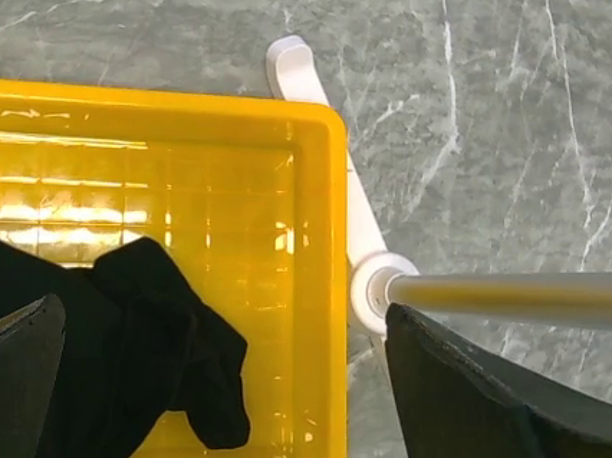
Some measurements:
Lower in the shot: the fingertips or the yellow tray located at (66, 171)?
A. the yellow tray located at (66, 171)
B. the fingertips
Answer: B.
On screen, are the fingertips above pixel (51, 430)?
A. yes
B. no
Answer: A.
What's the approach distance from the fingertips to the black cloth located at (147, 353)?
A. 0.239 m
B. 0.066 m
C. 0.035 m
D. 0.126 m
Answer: B.
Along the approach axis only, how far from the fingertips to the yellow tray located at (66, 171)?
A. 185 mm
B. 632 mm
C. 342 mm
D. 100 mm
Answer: A.
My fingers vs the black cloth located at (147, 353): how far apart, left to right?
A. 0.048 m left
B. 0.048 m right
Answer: A.
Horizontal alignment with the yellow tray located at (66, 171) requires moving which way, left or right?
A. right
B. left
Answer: B.
